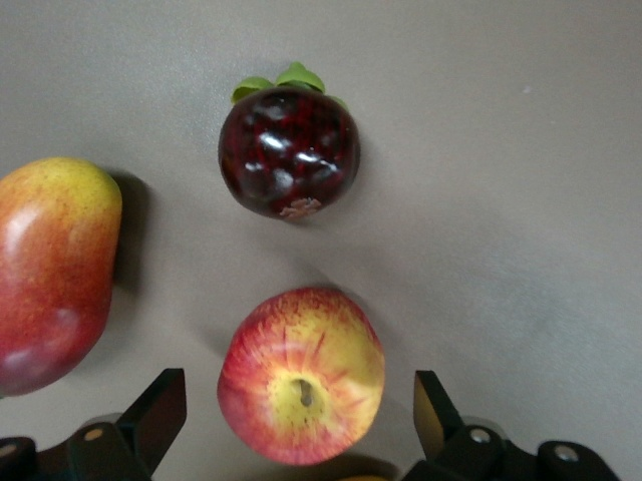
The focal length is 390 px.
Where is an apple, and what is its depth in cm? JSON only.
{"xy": [300, 376], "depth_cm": 15.1}
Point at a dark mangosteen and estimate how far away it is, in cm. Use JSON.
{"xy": [289, 150], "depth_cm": 14.9}
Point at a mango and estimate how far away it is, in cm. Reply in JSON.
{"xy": [50, 269], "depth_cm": 16.3}
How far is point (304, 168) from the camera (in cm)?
15.2
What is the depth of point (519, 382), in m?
0.214
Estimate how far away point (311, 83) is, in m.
0.163
